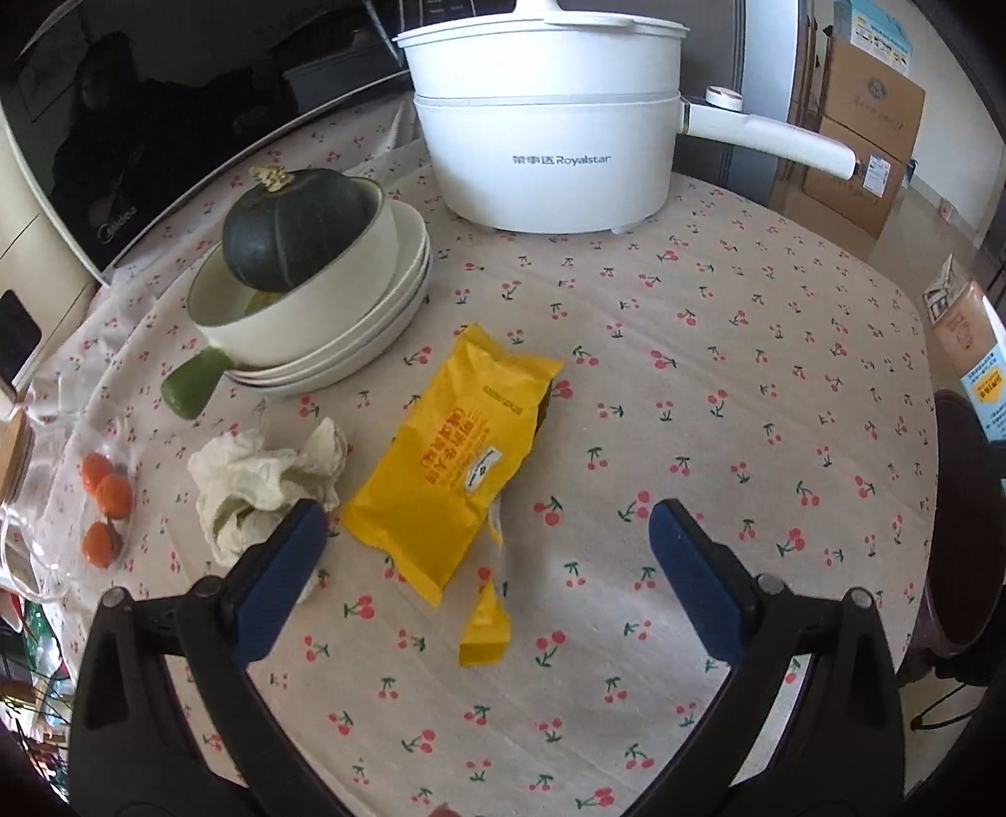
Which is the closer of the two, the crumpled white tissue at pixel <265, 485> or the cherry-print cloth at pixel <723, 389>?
The crumpled white tissue.
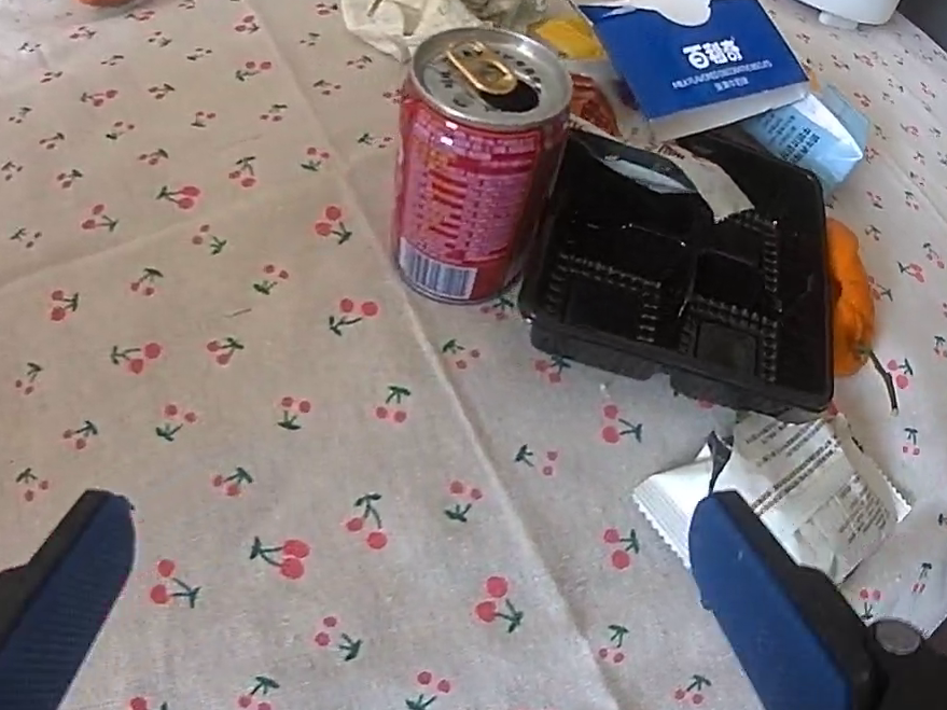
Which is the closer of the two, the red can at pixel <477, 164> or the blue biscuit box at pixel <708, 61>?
The red can.
